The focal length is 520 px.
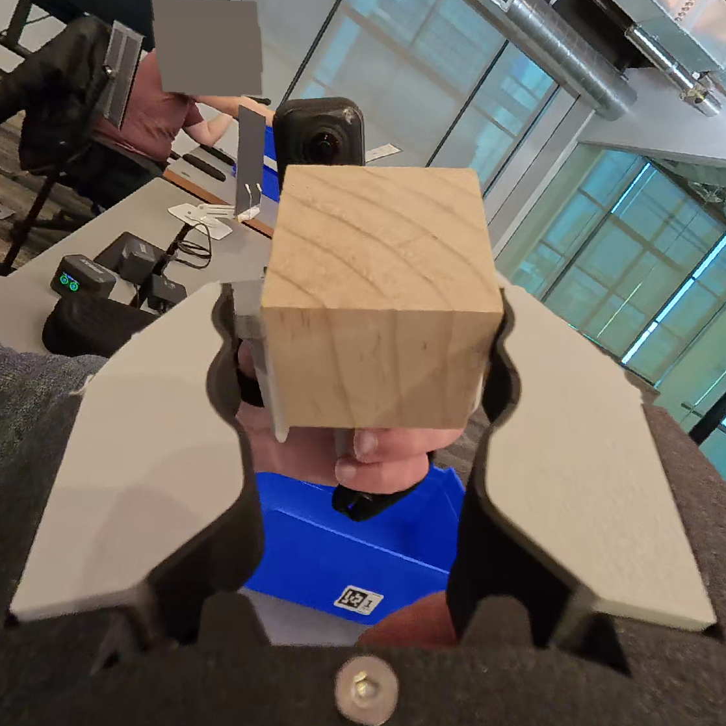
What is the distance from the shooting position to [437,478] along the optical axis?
721 millimetres

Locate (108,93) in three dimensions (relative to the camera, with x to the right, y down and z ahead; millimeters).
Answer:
(-873, -932, 1728)

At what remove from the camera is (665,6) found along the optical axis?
293.4 centimetres

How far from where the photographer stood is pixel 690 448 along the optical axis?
8.2cm

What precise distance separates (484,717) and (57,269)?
0.90 m

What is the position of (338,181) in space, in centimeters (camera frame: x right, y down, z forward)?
(-0.7, -4.8, 13.3)

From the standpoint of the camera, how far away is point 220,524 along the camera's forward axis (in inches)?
2.74

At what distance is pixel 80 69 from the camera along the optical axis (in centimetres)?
188.8

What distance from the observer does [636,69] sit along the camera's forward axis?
464.4 cm

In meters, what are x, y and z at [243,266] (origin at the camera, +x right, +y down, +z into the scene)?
(-0.339, -0.281, 1.457)

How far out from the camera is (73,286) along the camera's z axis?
0.79 meters

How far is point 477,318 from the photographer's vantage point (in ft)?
0.36

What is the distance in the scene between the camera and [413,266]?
0.12 metres
